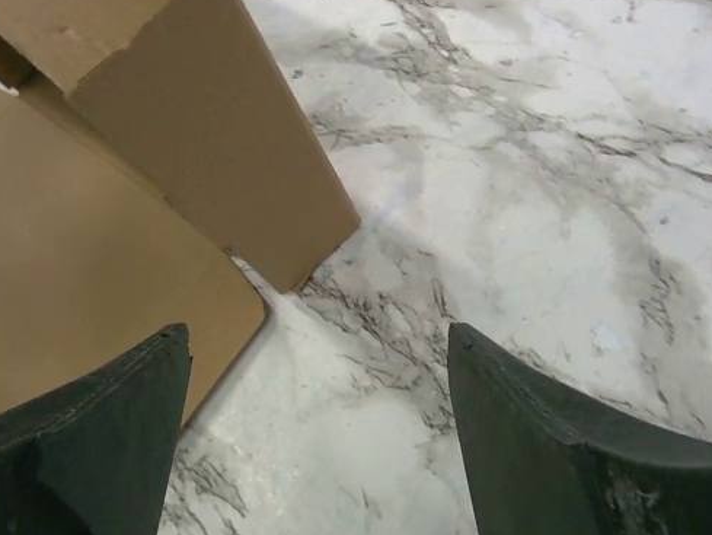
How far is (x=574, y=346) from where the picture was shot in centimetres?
27.2

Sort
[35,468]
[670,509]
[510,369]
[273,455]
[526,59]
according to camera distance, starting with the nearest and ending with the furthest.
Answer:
[670,509]
[35,468]
[510,369]
[273,455]
[526,59]

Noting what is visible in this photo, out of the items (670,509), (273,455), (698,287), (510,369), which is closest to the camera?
(670,509)

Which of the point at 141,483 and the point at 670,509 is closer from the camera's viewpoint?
the point at 670,509

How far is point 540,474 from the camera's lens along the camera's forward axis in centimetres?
8.1

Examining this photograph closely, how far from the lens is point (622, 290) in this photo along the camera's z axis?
273 mm

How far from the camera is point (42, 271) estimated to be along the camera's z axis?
37.4 centimetres

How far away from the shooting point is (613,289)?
0.900 ft

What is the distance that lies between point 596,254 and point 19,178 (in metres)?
0.39

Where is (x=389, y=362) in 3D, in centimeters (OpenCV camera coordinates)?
(1.7, 4.9, 29.5)

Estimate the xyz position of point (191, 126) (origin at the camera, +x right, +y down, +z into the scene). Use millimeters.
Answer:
(-58, -49, 198)

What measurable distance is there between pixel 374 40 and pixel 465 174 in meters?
0.11

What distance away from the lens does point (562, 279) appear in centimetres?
28.2

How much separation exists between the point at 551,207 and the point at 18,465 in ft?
0.89

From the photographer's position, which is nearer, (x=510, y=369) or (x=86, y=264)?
(x=510, y=369)

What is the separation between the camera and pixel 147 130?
0.616 feet

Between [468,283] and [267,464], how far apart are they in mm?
140

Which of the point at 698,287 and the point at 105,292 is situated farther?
the point at 105,292

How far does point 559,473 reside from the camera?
0.07m

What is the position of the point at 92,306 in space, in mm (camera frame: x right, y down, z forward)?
(-167, 25, 355)

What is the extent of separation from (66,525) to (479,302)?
0.770 feet

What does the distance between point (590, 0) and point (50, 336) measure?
384 mm

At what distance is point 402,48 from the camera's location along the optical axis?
0.35 meters
